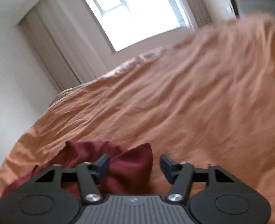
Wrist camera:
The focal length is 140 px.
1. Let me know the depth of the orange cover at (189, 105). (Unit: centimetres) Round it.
25 centimetres.
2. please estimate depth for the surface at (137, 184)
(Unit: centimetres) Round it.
14 centimetres.
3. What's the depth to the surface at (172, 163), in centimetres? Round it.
10 centimetres.
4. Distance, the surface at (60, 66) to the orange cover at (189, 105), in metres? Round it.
2.68 metres.
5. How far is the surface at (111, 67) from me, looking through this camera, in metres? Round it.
2.44 metres.
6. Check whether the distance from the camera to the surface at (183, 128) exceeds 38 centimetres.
No.
